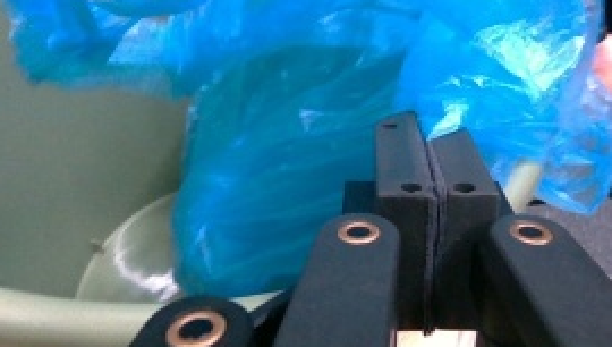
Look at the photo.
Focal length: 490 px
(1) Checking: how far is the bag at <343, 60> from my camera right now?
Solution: Around 0.116 m.
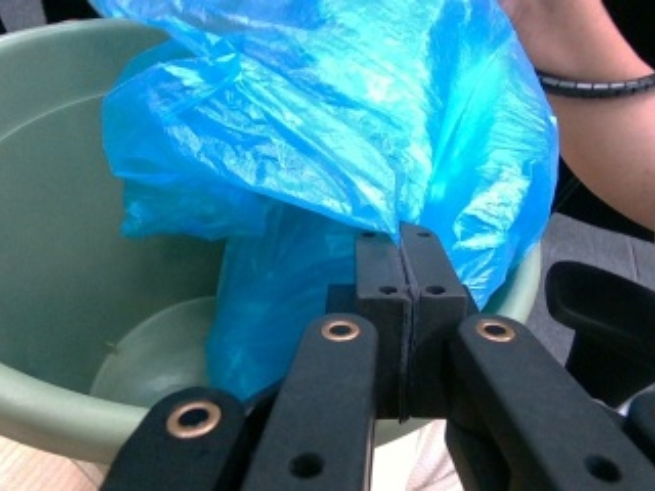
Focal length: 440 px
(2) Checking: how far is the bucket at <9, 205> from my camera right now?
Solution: Around 0.188 m.
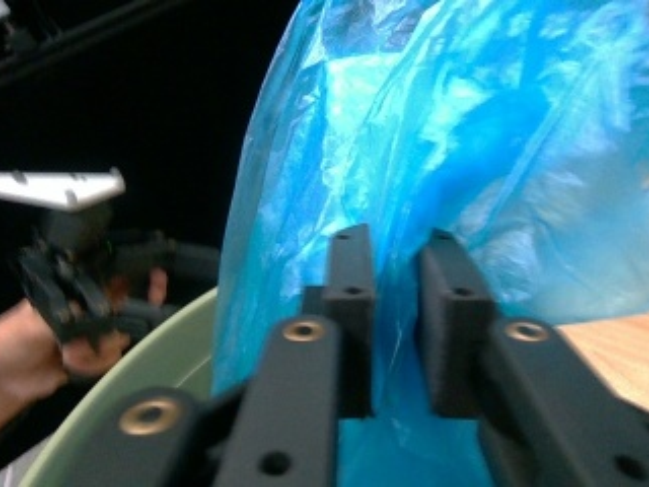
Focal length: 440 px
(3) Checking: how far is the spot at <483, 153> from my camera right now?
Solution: Around 0.109 m.
